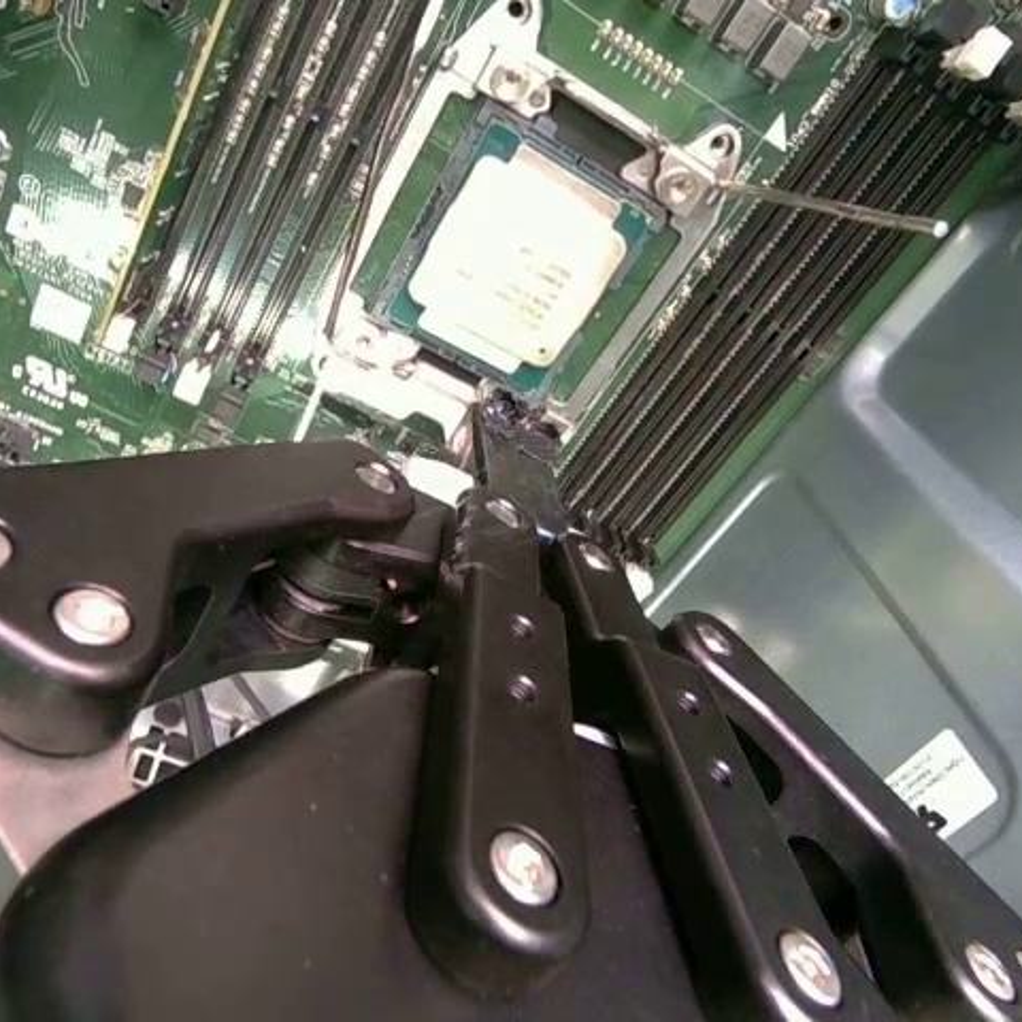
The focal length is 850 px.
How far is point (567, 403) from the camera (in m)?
0.229
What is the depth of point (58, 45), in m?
0.183
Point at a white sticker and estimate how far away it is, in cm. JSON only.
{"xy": [942, 782], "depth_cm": 15.1}
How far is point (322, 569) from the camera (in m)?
0.106
